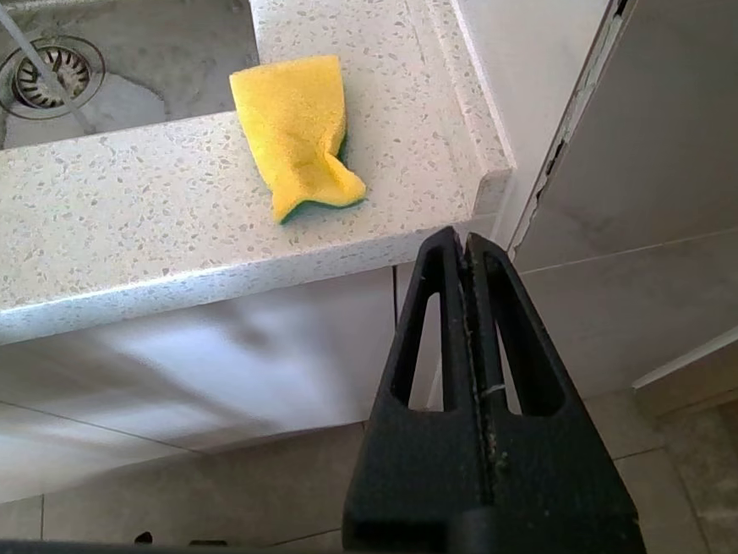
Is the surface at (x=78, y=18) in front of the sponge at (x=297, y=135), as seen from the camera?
Nope.
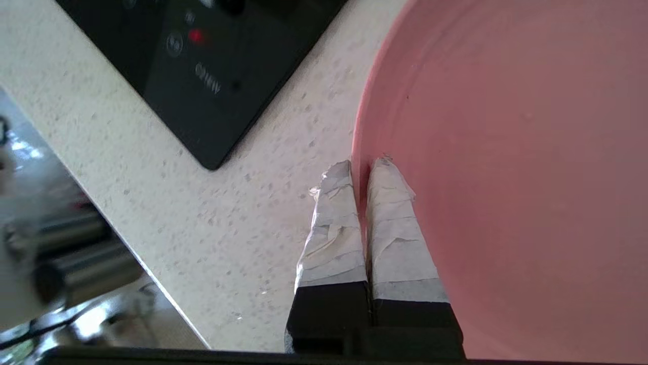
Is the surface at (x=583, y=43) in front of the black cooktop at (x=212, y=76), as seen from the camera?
Yep.
